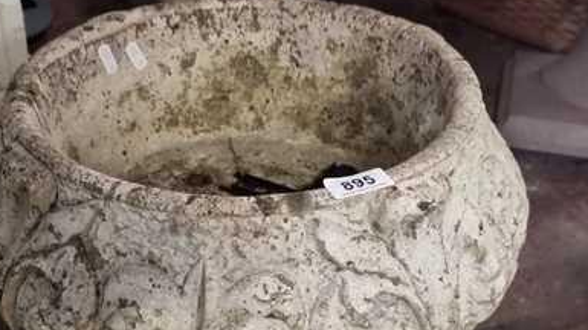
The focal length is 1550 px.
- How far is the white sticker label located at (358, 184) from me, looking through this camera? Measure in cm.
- Looks like 107.9 centimeters.
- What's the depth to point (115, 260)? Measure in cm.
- 109.1 centimeters.
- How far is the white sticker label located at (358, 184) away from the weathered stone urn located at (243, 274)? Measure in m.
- It comes to 0.102 meters.
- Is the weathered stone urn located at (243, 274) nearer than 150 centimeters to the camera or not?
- yes
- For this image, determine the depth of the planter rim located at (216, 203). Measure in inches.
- Its depth is about 41.7 inches.
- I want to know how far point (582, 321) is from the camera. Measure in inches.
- The depth is 59.9 inches.
